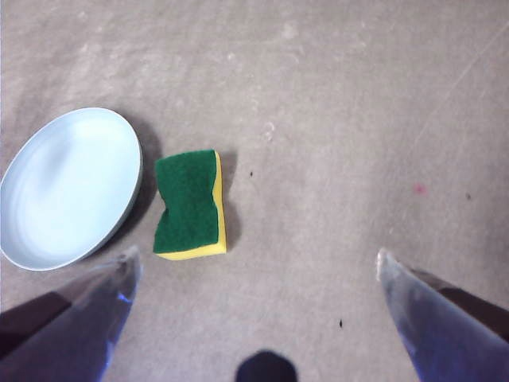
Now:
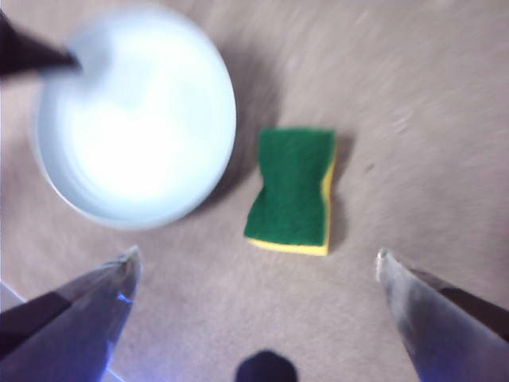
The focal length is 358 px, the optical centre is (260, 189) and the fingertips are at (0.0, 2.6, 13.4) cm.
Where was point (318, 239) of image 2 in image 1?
[212, 238]
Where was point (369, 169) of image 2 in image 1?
[250, 175]
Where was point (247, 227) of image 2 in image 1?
[155, 244]
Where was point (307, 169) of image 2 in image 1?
[197, 183]
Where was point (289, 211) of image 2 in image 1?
[186, 221]
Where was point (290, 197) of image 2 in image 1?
[186, 210]
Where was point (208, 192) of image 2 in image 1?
[123, 220]
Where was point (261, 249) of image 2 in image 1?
[174, 262]
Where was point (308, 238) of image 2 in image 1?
[204, 239]
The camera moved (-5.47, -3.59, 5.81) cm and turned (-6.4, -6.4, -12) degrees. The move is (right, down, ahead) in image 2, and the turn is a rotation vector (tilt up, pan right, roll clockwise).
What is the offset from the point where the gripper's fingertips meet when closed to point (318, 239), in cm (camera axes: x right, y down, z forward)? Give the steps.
In image 1: (212, 238)
Lens distortion: small
Corrected for the turn = (212, 238) rotated by (6.4, 6.4, 12) degrees = (247, 191)
Parallax in x = 247 − 318 = -71 px
Pixels from centre = 247 − 260 = -13 px
Depth = (focal length × move right − pixels from centre × move ahead) / parallax = (358 × (-5.47) − (-13) × 5.81) / (-71) = (-1958.26 − (-75.53)) / (-71) = -1882.73 / (-71) = 26.5 cm
Right of the camera = (x − centre x) × depth / focal length = (318 − 260) × 26.5 / 358 = 4.3 cm
Down from the camera = (y − centre y) × depth / focal length = (239 − 189) × 26.5 / 358 = 3.7 cm
From the fingertips = (right, down, depth) − fingertips = (4.3, 3.7, 26.5) − (0.0, 2.6, 13.4) = (4.3, 1.1, 13.1) cm
Would closing now pinch that exact spot? no
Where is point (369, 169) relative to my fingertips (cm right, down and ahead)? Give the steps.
In image 1: (250, 175)
Lens distortion: small
Corrected for the turn = (250, 175) rotated by (6.4, 6.4, 12) degrees = (297, 137)
Parallax in x = 297 − 369 = -72 px
Pixels from centre = 297 − 260 = 37 px
Depth = (focal length × move right − pixels from centre × move ahead) / parallax = (358 × (-5.47) − 37 × 5.81) / (-72) = (-1958.26 − 214.97) / (-72) = -2173.23 / (-72) = 30.2 cm
Right of the camera = (x − centre x) × depth / focal length = (369 − 260) × 30.2 / 358 = 9.2 cm
Down from the camera = (y − centre y) × depth / focal length = (169 − 189) × 30.2 / 358 = -1.7 cm
From the fingertips = (right, down, depth) − fingertips = (9.2, -1.7, 30.2) − (0.0, 2.6, 13.4) = (9.2, -4.3, 16.8) cm
Would closing now pinch that exact spot? no
